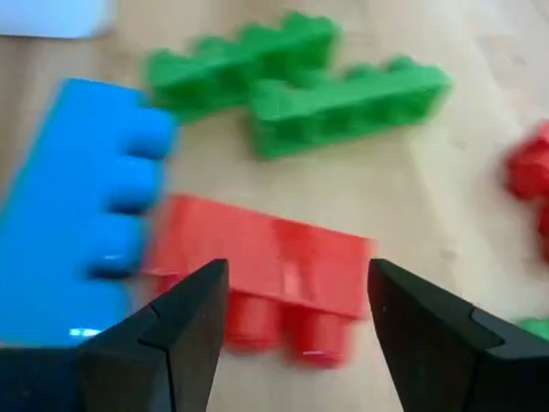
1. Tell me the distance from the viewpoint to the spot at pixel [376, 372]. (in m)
~0.177 meters
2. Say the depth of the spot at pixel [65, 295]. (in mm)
~139 millimeters
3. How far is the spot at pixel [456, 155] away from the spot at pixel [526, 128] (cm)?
~7.0 centimeters
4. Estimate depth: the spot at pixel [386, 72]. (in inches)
~8.8 inches
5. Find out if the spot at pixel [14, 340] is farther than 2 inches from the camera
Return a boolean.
true
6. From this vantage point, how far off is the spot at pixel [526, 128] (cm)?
~27.1 centimeters
